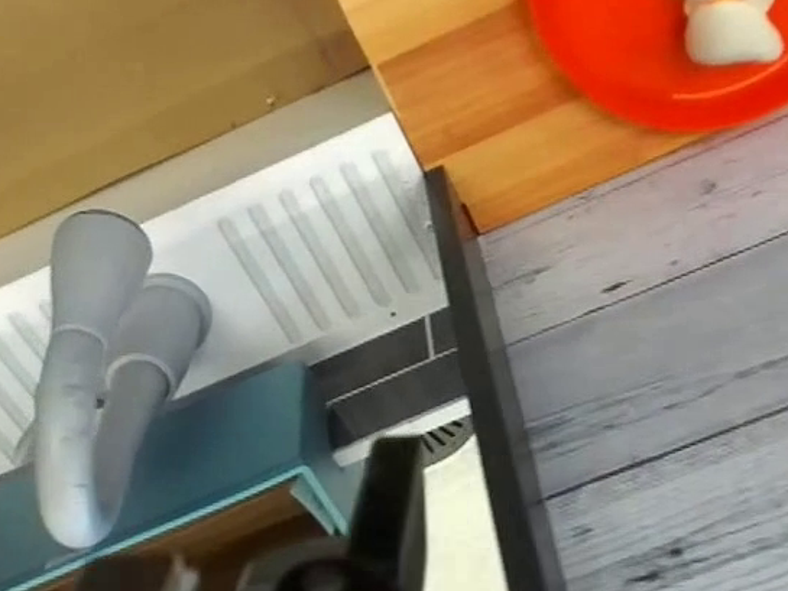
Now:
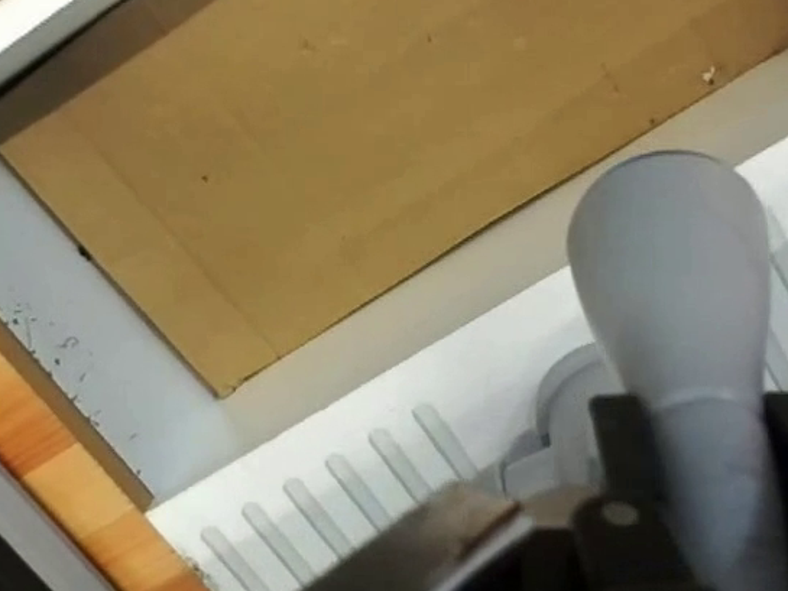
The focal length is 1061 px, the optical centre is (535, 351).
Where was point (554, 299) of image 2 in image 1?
hidden
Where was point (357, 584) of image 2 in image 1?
on the gripper
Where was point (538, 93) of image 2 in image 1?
[150, 100]
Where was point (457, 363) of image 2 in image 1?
hidden
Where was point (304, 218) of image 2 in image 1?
out of view
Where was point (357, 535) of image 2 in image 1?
[2, 378]
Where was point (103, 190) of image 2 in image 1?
out of view
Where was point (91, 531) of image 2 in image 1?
out of view
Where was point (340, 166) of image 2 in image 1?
[9, 132]
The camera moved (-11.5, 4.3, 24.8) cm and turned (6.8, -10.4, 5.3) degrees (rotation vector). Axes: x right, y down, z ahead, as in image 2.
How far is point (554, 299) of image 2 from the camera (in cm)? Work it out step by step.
In image 1: hidden, so can't triangulate
Estimated depth ≈ 33.3 cm
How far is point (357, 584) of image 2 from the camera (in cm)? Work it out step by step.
In image 1: it moves with the camera, so can't triangulate
Estimated depth ≈ 11.2 cm
